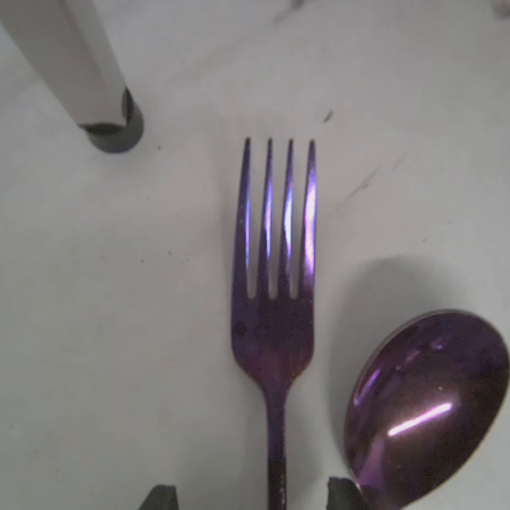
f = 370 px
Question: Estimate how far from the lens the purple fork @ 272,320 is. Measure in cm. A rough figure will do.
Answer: approx. 10 cm

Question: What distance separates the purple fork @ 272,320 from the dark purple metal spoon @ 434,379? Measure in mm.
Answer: approx. 42 mm

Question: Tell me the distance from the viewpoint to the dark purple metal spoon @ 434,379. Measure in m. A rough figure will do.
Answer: approx. 0.09 m

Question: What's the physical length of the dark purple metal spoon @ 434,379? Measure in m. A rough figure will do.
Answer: approx. 0.05 m

